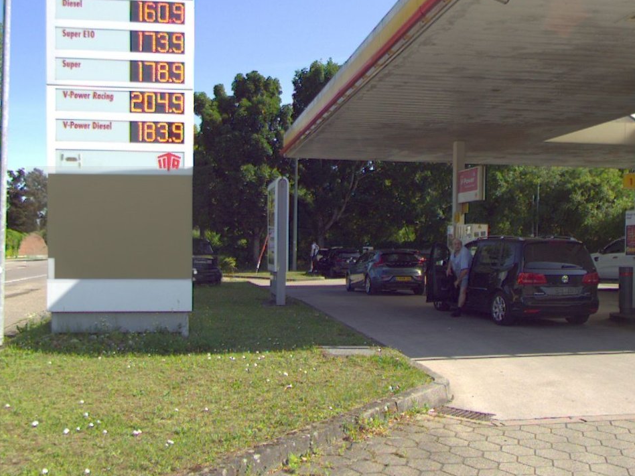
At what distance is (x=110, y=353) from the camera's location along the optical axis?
6832 mm

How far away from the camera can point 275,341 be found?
786cm

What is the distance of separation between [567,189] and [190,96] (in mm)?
29126

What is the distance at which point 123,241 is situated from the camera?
30.1 ft

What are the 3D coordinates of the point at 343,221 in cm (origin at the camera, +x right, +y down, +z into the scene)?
(179, -112, 4795)

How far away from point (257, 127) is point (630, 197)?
27002 mm

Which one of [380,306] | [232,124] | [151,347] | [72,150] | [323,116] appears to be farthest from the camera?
[232,124]

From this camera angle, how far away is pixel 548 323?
1089 cm

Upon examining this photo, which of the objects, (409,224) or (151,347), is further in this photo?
(409,224)

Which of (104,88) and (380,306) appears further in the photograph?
(380,306)

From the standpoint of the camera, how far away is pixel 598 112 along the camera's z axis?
18.8 metres

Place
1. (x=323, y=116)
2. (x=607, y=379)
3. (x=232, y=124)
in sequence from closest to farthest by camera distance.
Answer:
(x=607, y=379)
(x=323, y=116)
(x=232, y=124)

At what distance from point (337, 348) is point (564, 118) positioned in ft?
49.1

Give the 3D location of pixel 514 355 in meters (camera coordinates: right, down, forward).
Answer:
(2.35, 1.36, 8.02)

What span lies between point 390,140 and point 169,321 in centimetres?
1632

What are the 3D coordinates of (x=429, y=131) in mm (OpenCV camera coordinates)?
(3651, -3348, 22043)

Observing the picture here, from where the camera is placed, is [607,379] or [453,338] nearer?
[607,379]

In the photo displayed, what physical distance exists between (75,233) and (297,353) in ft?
12.7

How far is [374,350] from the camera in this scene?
7497 millimetres

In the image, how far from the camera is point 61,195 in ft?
29.6

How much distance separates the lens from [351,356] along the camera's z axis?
22.9ft

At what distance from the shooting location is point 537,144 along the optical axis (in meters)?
24.8

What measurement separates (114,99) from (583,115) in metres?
14.7
